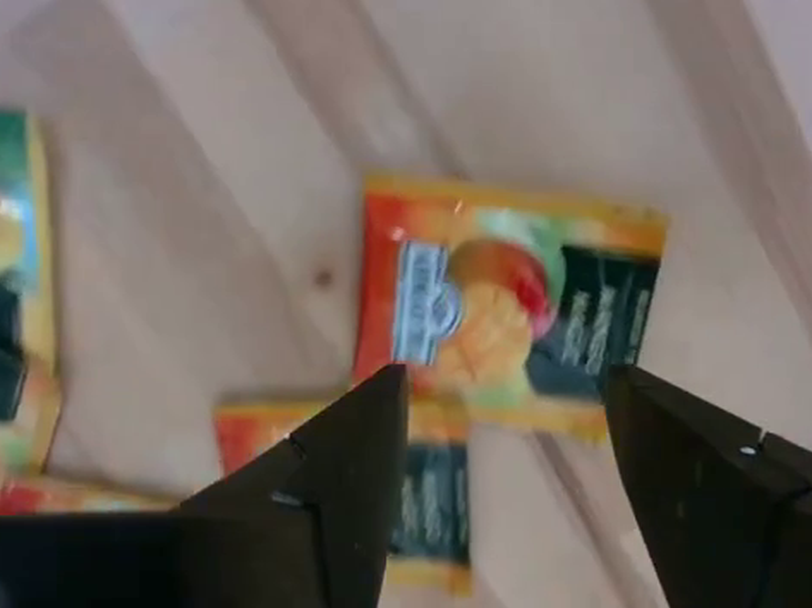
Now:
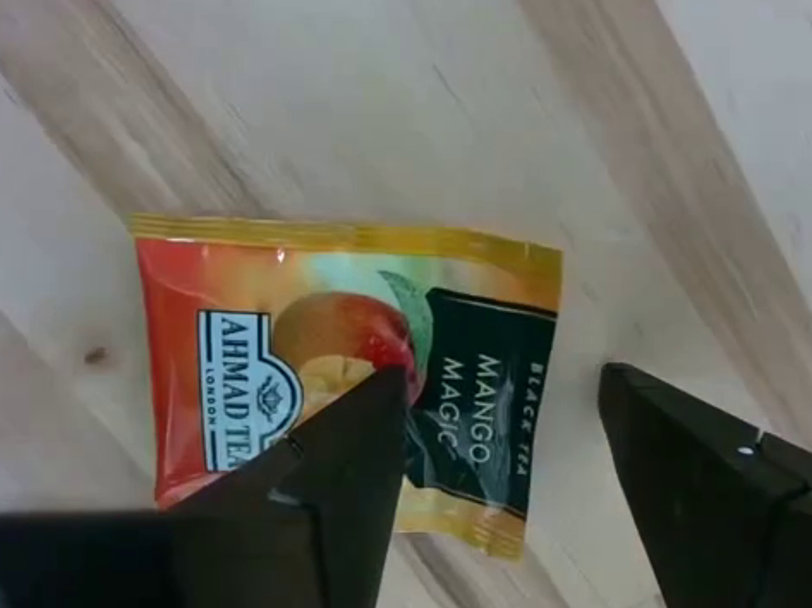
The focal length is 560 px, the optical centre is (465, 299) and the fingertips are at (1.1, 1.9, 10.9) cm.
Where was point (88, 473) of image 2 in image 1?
[302, 364]
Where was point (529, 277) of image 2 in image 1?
[642, 235]
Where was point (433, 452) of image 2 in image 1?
[560, 365]
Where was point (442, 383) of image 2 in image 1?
[572, 310]
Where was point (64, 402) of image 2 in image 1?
[293, 306]
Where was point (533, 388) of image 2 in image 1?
[640, 314]
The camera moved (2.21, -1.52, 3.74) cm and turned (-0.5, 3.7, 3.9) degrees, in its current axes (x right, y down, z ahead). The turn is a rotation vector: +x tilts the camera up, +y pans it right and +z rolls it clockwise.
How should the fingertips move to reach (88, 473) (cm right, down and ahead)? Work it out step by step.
Same point in image 1: (302, 364)
Lens distortion: small
Corrected for the turn = (302, 364) rotated by (0.5, -3.7, -3.9) degrees = (267, 373)
Parallax in x = 267 - 88 = 179 px
Pixels from centre = 267 - 465 = -198 px
Depth = (focal length * move right - pixels from centre * move ahead) / parallax = (560 * 2.21 - (-198) * 3.74) / 179 = (1237.6 - (-740.52)) / 179 = 1978.12 / 179 = 11.1 cm
Right of the camera = (x - centre x) * depth / focal length = (88 - 465) * 11.1 / 560 = -7.5 cm
Down from the camera = (y - centre y) * depth / focal length = (473 - 299) * 11.1 / 560 = 3.4 cm
Offset = (right, down, depth) - fingertips = (-7.5, 3.4, 11.1) - (1.1, 1.9, 10.9) = (-8.6, 1.5, 0.2) cm
Between the fingers? no
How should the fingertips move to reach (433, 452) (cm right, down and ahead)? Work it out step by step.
Same point in image 1: (560, 365)
Lens distortion: small
Corrected for the turn = (560, 365) rotated by (0.5, -3.7, -3.9) degrees = (527, 354)
Parallax in y = 354 - 452 = -98 px
Pixels from centre = 354 - 299 = 55 px
Depth = (focal length * move down - pixels from centre * move ahead) / parallax = (560 * (-1.52) - 55 * 3.74) / (-98) = (-851.2 - 205.7) / (-98) = -1056.9 / (-98) = 10.8 cm
Right of the camera = (x - centre x) * depth / focal length = (433 - 465) * 10.8 / 560 = -0.6 cm
Down from the camera = (y - centre y) * depth / focal length = (452 - 299) * 10.8 / 560 = 3.0 cm
Offset = (right, down, depth) - fingertips = (-0.6, 3.0, 10.8) - (1.1, 1.9, 10.9) = (-1.7, 1.1, -0.1) cm
Between the fingers? maybe
